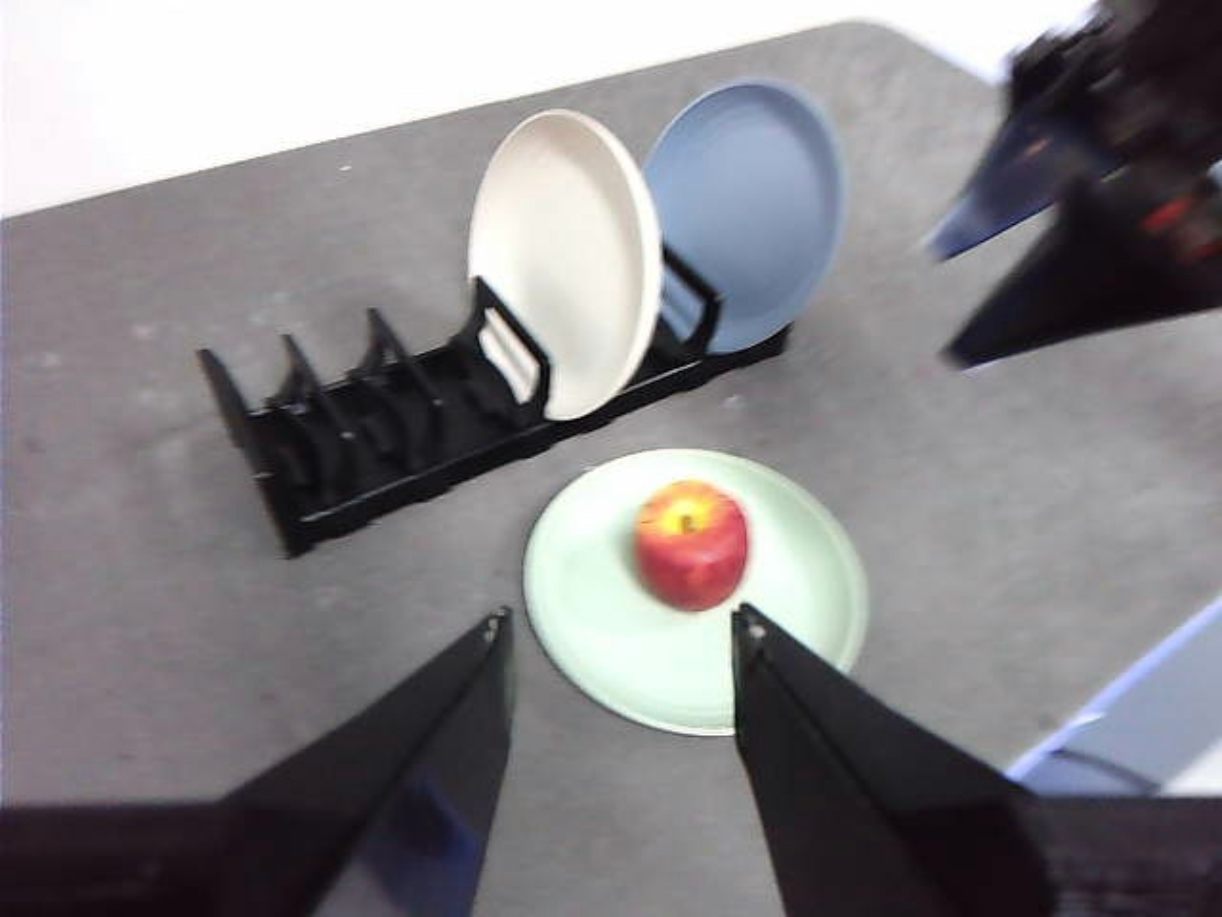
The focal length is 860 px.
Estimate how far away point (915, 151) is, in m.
0.917
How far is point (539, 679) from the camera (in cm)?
49.7
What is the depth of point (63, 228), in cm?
72.5
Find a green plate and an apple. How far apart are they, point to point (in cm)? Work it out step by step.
Green plate: at (652, 660), depth ~ 50.4 cm
Apple: at (690, 526), depth ~ 49.4 cm
Offset across the image ~ 8.1 cm
Depth offset = 50.4 - 49.4 = 1.0 cm
Total distance = sqrt(offset across the image**2 + depth offset**2) = sqrt(8.1**2 + 1.0**2) = 8.2 cm
